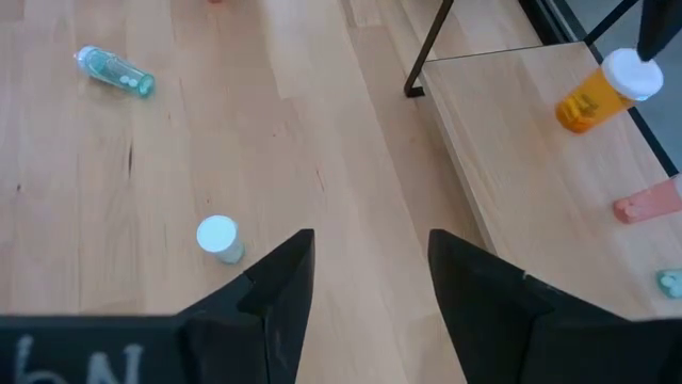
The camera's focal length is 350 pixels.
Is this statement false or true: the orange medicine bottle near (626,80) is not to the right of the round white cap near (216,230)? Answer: False.
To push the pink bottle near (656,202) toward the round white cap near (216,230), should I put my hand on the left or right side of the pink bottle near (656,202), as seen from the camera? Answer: Right.
